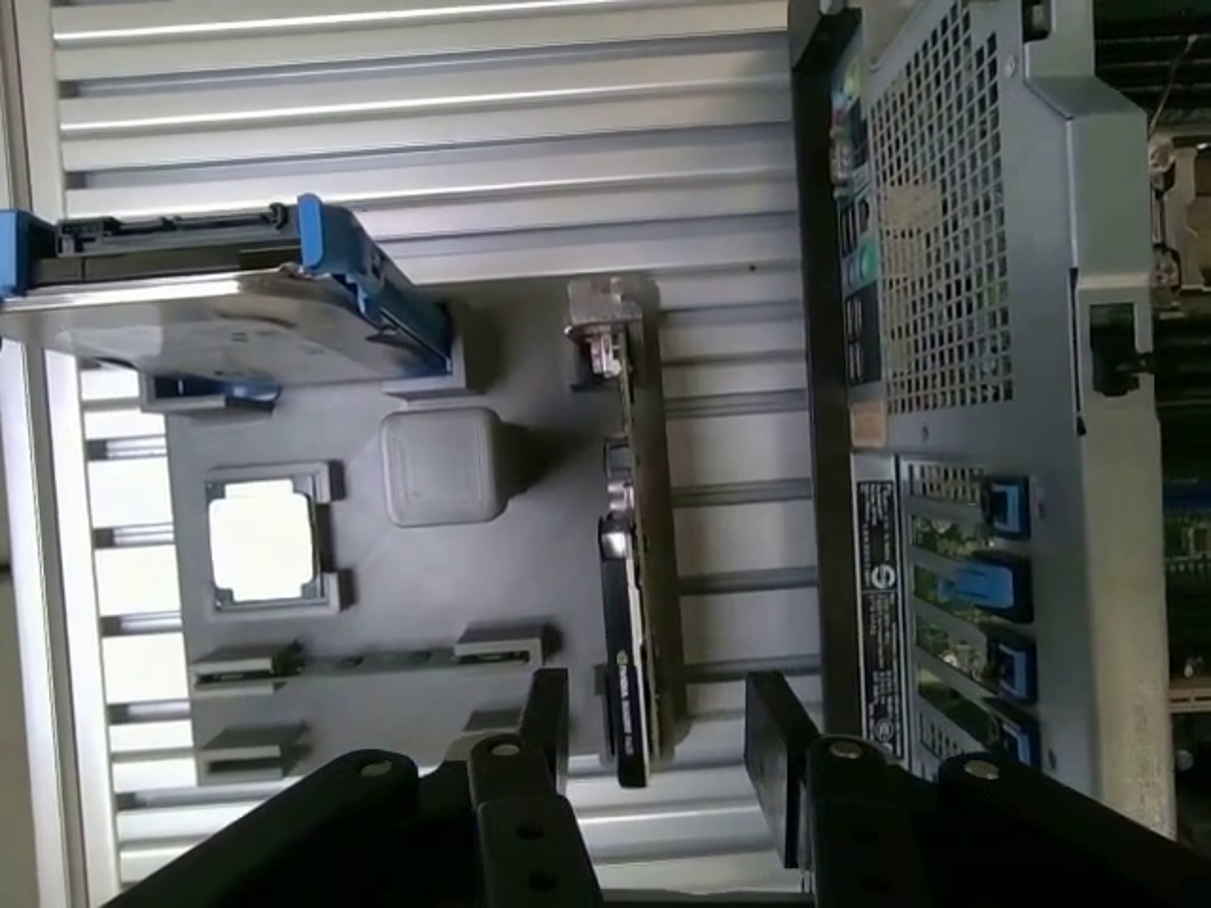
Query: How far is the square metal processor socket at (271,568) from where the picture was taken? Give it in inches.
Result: ~12.1 in
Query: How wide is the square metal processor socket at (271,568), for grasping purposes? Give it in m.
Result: ~0.046 m
